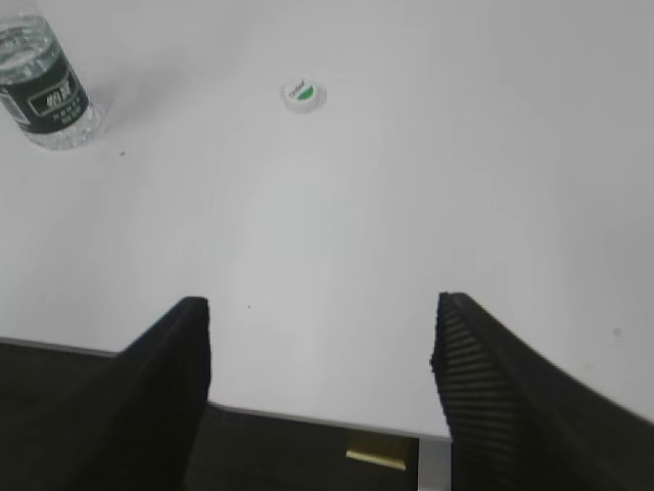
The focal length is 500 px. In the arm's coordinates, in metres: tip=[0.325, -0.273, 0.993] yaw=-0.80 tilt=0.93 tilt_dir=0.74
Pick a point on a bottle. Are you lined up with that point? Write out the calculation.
Bottle: at (46, 97)
Spot straight below the gripper: (308, 434)
Offset right in the picture ≈ -0.185 m
Offset up in the picture ≈ 0.219 m
Picture right, in the arm's axes = (cos(yaw), sin(yaw)) = (cos(-0.80), sin(-0.80)) = (0.697, -0.717)
Picture up, in the arm's axes = (-sin(yaw), cos(yaw)) = (0.717, 0.697)
Move = offset right × picture right + offset up × picture up = -0.185 × (0.697, -0.717) + 0.219 × (0.717, 0.697) = (0.028, 0.285) m
Target = tip + move = (0.325, -0.273) + (0.028, 0.285) = (0.353, 0.012) m
Length of the move = √(0.028² + 0.285²) = 0.286 m
Lined up (within 0.02 m)? 0.286 ≥ 0.02, so no
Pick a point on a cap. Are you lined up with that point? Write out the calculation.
Cap: at (304, 97)
Spot straight below the gripper: (308, 434)
Offset right in the picture ≈ -0.004 m
Offset up in the picture ≈ 0.250 m
Picture right, in the arm's axes = (cos(yaw), sin(yaw)) = (cos(-0.80), sin(-0.80)) = (0.697, -0.717)
Picture up, in the arm's axes = (-sin(yaw), cos(yaw)) = (0.717, 0.697)
Move = offset right × picture right + offset up × picture up = -0.004 × (0.697, -0.717) + 0.250 × (0.717, 0.697) = (0.176, 0.177) m
Target = tip + move = (0.325, -0.273) + (0.176, 0.177) = (0.501, -0.096) m
Length of the move = √(0.176² + 0.177²) = 0.250 m
Lined up (within 0.02 m)? 0.250 ≥ 0.02, so no
